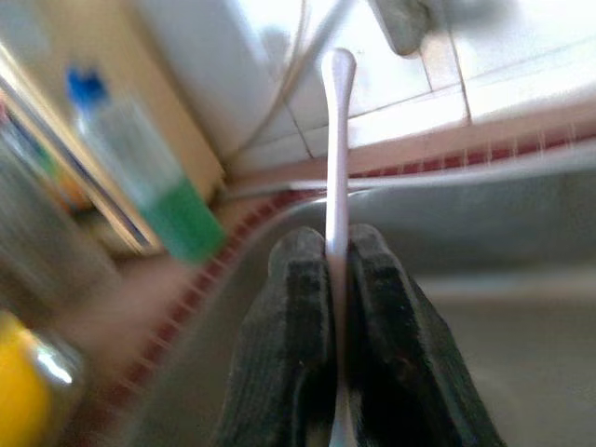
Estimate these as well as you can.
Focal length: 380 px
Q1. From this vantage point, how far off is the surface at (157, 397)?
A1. Somewhere near 29.4 cm.

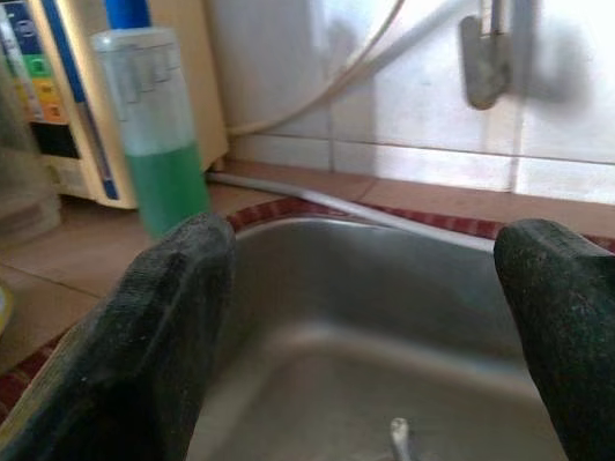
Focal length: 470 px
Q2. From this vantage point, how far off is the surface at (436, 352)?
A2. Somewhere near 43.7 cm.

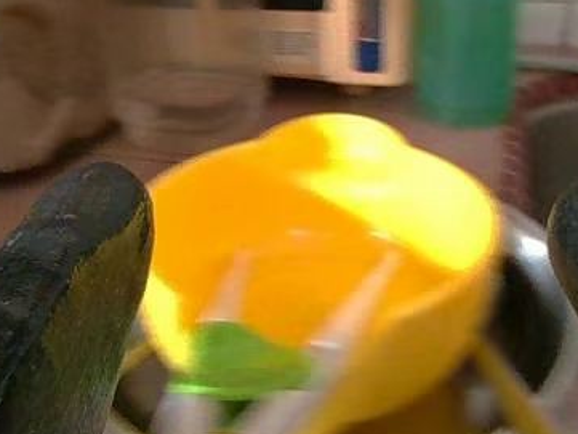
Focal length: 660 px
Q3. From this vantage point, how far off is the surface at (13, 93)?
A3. Somewhere near 31.3 cm.

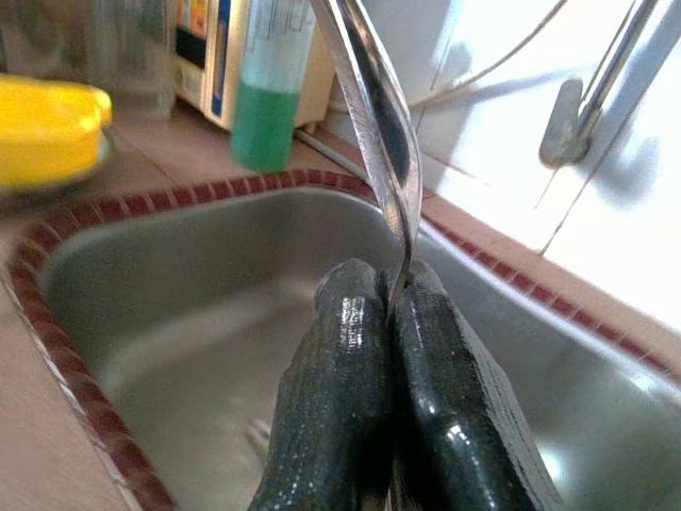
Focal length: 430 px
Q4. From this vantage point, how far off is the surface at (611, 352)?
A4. Somewhere near 32.5 cm.

